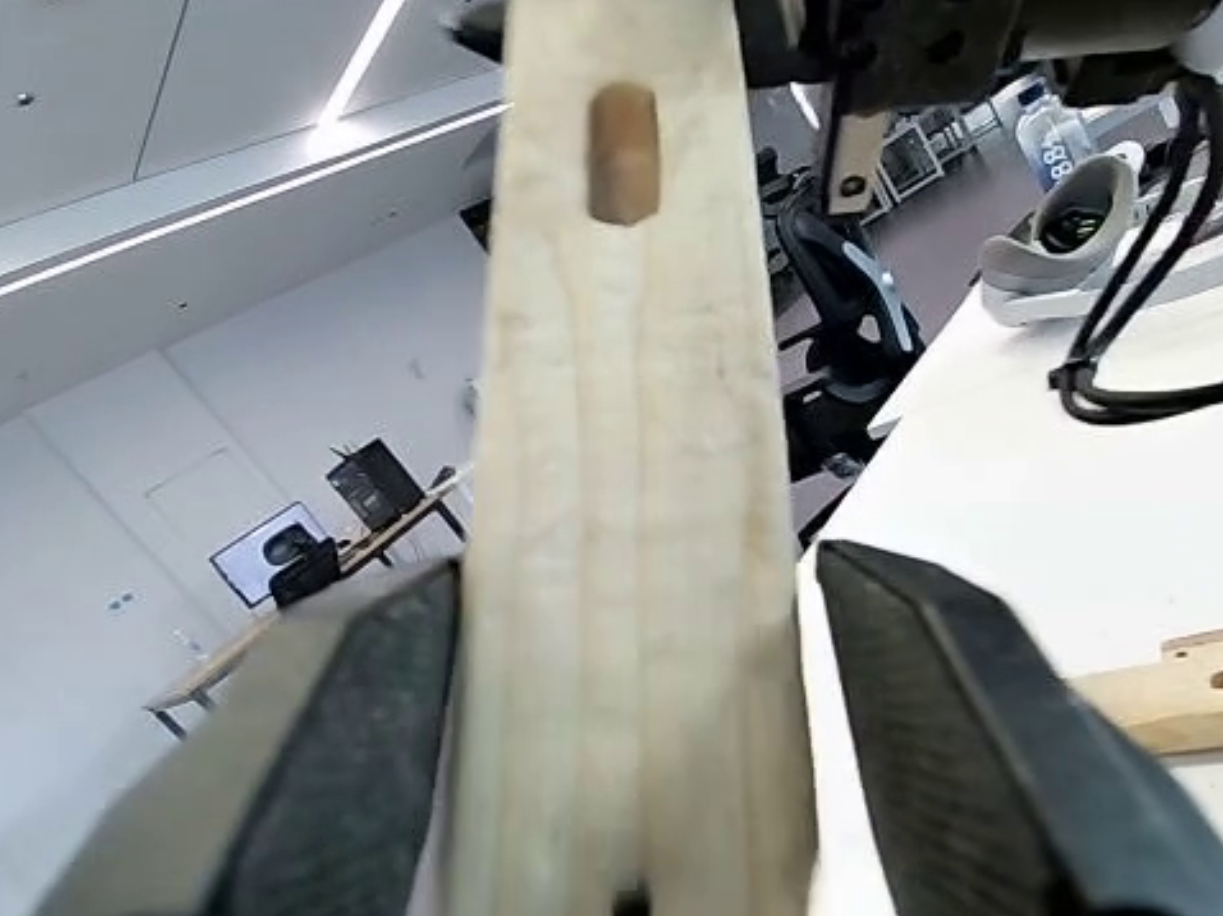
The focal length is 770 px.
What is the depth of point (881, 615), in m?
0.077
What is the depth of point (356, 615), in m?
0.072
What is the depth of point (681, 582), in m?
0.089
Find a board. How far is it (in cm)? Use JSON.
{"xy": [633, 835], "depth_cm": 7.9}
